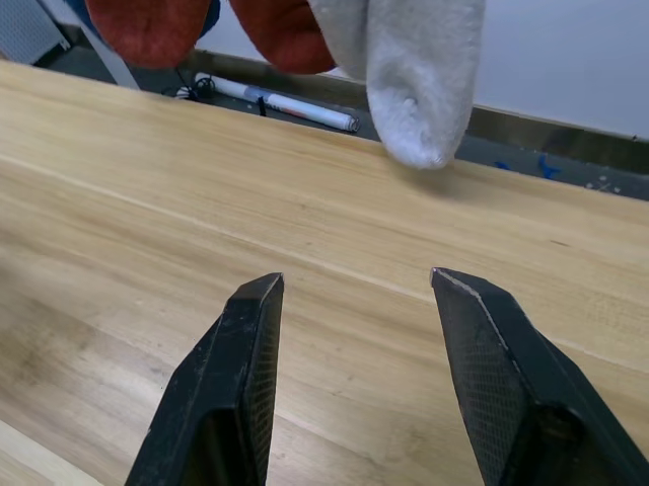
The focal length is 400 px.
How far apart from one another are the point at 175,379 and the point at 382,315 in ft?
0.648

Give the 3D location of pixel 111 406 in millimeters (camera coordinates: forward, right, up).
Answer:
(238, -130, -101)

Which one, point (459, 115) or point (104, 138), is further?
point (104, 138)

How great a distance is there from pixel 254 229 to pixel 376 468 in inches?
6.98

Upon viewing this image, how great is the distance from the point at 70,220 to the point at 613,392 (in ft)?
1.295

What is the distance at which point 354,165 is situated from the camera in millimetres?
320

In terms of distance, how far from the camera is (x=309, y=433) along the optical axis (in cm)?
21.8

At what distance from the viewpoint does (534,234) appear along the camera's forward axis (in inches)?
10.40

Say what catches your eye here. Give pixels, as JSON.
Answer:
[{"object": "grey sock", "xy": [421, 71]}]

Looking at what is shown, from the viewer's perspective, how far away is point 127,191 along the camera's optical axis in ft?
1.101

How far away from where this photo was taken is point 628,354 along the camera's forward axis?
0.701ft

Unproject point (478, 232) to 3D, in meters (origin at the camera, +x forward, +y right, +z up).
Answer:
(0.273, 0.106, 0.006)

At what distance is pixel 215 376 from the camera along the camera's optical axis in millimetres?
62

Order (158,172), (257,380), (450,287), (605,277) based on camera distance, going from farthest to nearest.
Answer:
(158,172) > (605,277) > (450,287) > (257,380)

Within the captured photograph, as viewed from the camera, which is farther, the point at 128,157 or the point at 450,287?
the point at 128,157

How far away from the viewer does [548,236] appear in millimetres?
261

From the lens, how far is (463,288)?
0.277ft

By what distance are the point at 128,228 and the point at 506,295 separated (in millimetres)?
306
